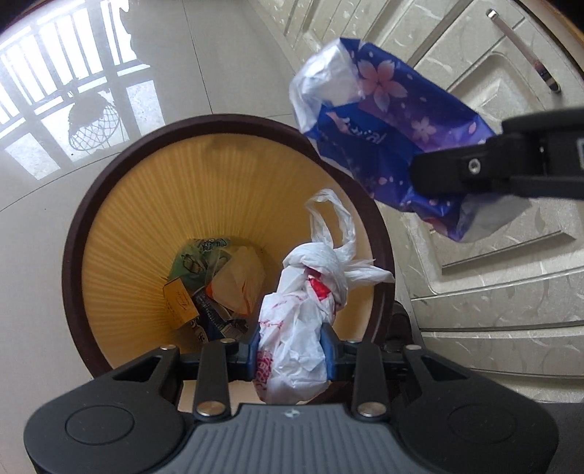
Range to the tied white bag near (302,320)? 5.1 in
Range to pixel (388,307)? 7.6 in
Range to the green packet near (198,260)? 14.8 in
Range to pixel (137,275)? 10.6 in
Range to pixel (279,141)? 8.4 in
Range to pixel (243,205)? 12.6 in
